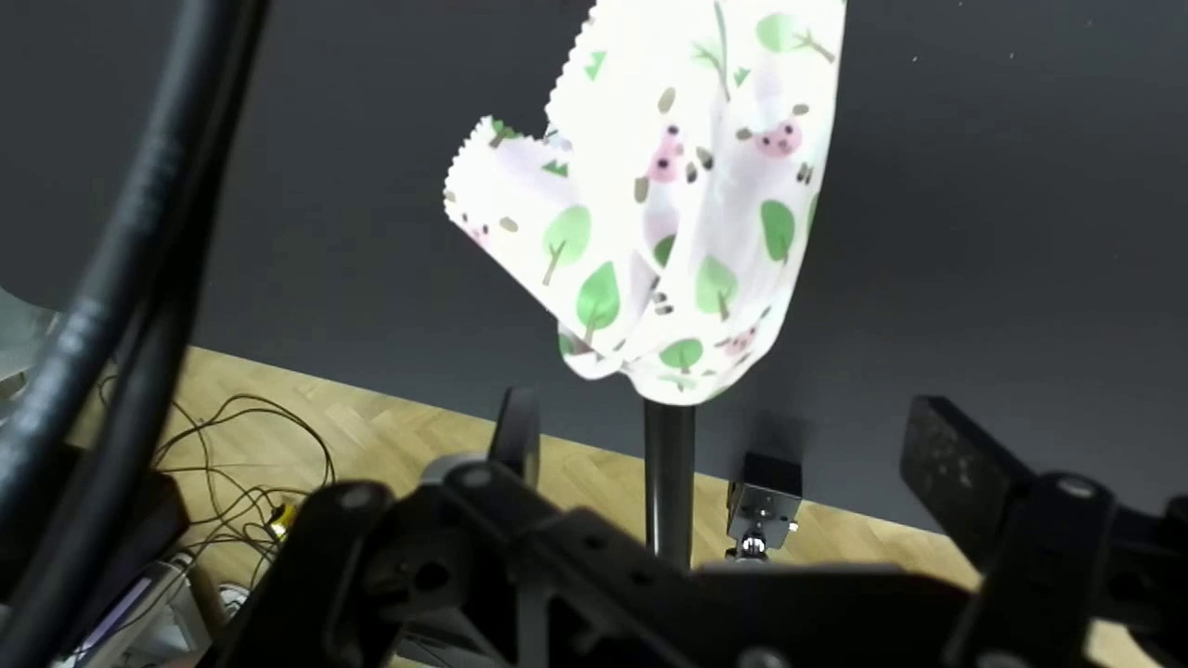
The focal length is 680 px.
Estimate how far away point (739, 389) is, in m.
0.52
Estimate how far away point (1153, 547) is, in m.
0.11
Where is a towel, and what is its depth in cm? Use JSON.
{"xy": [690, 186], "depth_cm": 16.0}
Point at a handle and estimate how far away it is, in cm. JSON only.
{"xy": [667, 482], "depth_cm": 27.5}
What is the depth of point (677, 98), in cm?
15.8
